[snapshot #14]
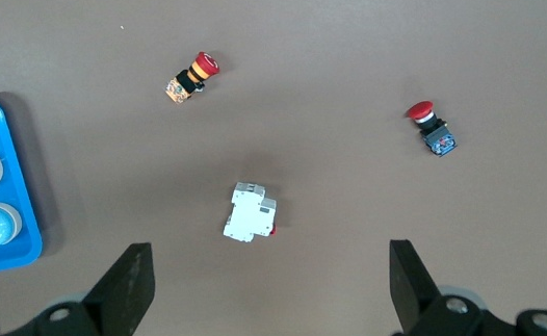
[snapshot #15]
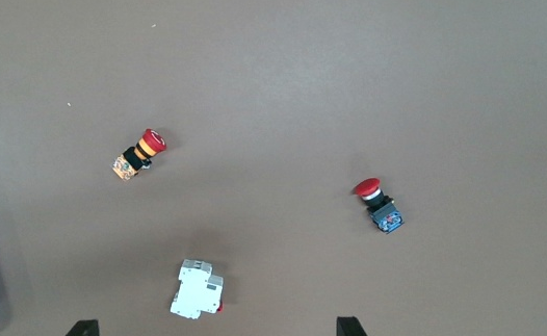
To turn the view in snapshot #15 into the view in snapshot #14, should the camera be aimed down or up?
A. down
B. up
A. down
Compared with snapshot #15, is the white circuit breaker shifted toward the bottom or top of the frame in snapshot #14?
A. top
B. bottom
A. top
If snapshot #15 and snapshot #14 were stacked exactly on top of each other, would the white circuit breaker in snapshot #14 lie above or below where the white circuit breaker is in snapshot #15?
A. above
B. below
A. above
